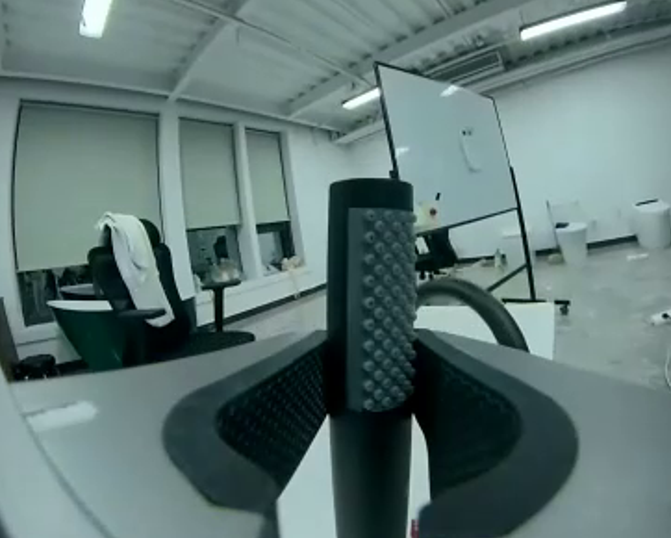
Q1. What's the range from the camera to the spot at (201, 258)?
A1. 3.52 metres

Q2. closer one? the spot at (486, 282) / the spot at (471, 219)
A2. the spot at (471, 219)

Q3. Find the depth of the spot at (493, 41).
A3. 2.32 metres

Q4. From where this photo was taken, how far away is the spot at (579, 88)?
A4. 2.37 metres

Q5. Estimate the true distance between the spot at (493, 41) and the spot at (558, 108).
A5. 1.33 metres

